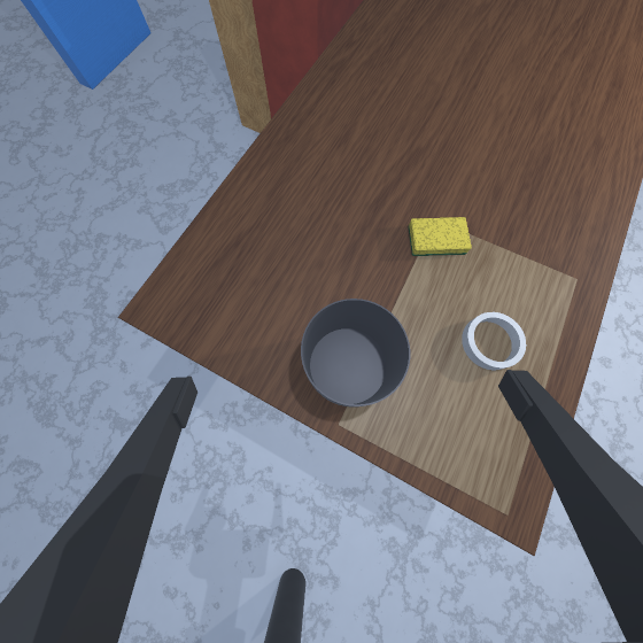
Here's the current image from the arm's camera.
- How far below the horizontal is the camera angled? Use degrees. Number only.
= 73
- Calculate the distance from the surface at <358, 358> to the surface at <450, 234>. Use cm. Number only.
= 28.9
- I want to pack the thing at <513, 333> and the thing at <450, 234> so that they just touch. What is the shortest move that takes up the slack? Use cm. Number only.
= 12.4
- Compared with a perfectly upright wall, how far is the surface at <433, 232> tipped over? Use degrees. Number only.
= 90
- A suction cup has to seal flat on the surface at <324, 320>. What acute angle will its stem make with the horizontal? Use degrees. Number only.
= 3
